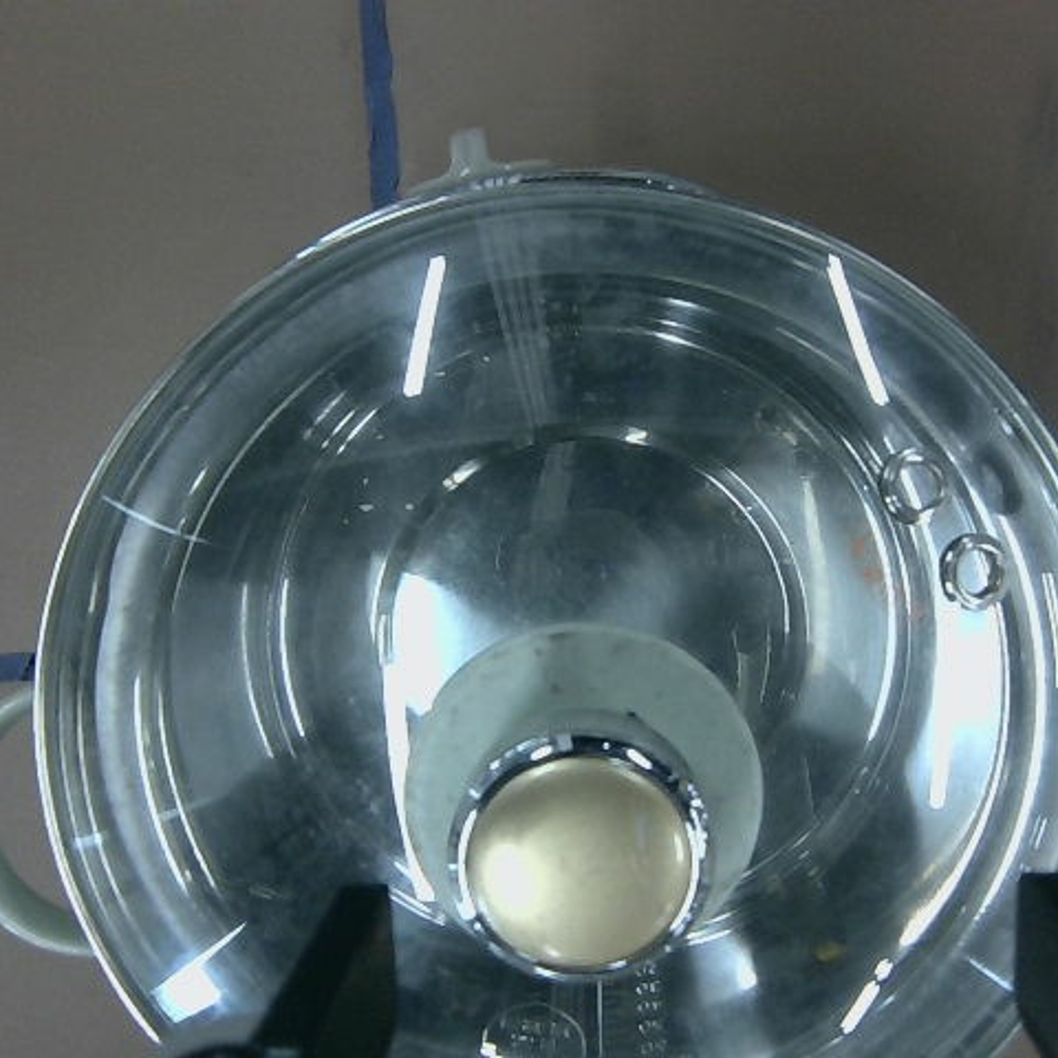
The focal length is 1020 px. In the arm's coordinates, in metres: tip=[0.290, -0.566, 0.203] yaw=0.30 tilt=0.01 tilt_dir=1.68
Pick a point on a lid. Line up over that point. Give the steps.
Lid: at (765, 585)
Where the gripper would land: (694, 879)
Offset right in the image ≈ 0.024 m
Offset up in the image ≈ 0.038 m
Image right, in the arm's axes = (cos(yaw), sin(yaw)) = (cos(0.30), sin(0.30)) = (0.955, 0.296)
Image up, in the arm's axes = (-sin(yaw), cos(yaw)) = (-0.296, 0.955)
Move = offset right × image right + offset up × image up = 0.024 × (0.955, 0.296) + 0.038 × (-0.296, 0.955) = (0.012, 0.043) m
Goal = tip + move = (0.290, -0.566) + (0.012, 0.043) = (0.302, -0.523) m
Length of the move = √(0.012² + 0.043²) = 0.045 m
Already lined up (within 0.02 m)? 0.045 ≥ 0.02, so no
